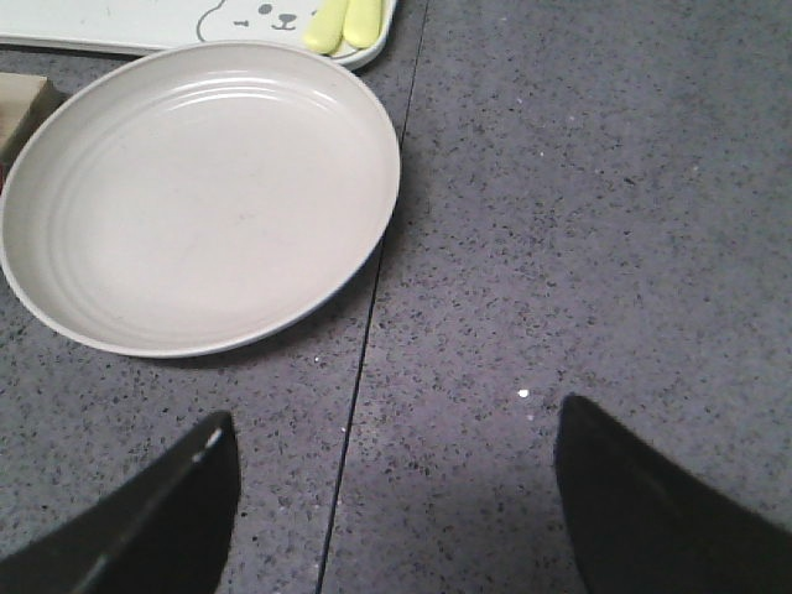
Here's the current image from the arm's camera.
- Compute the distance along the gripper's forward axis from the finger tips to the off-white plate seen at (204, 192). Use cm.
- Approx. 23.0 centimeters
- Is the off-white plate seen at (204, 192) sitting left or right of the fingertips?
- Left
